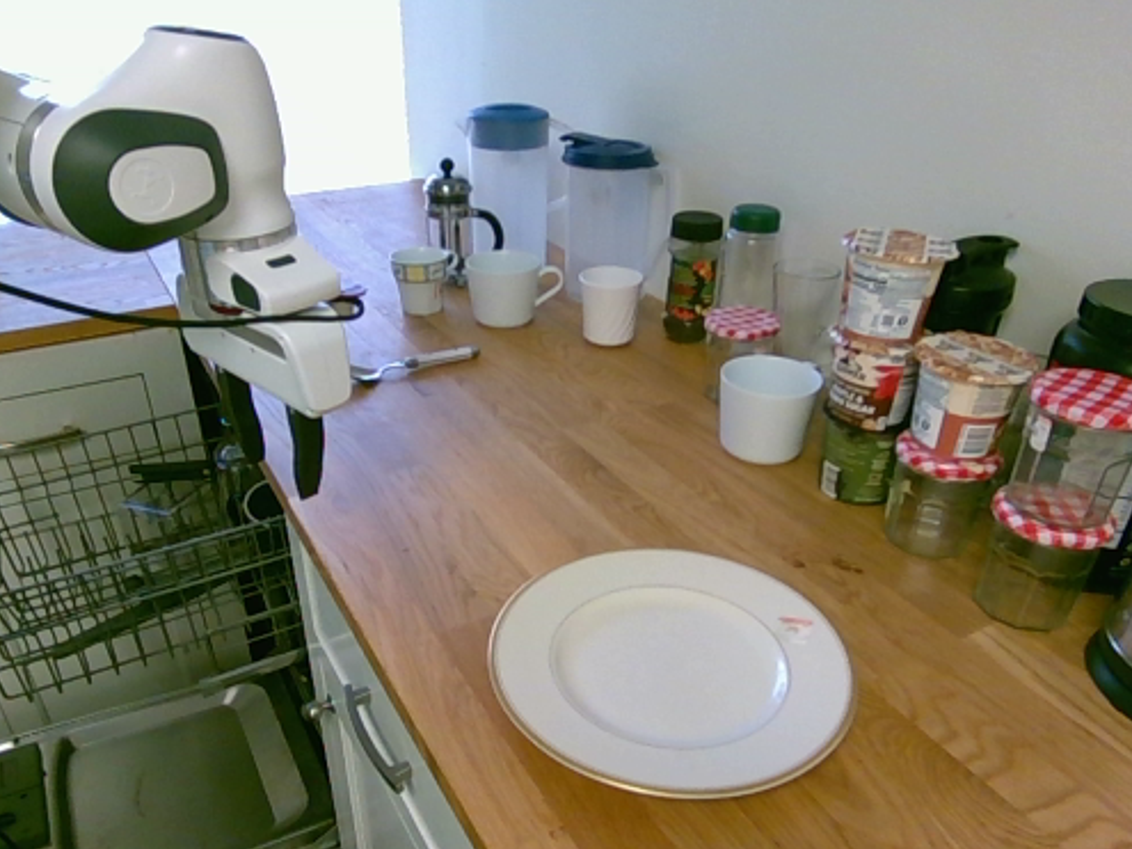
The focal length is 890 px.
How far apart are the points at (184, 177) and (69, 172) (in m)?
0.066
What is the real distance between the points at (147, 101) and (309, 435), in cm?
26.2
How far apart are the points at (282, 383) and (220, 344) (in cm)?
9.1
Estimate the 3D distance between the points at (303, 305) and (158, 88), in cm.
15.8
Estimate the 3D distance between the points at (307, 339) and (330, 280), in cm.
4.7
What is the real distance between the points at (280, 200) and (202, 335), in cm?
15.8
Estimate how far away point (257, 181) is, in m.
0.620
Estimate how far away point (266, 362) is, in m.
0.681
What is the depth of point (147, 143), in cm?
53.8
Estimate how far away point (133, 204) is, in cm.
54.8
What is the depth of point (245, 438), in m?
0.789
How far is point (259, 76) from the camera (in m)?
0.599
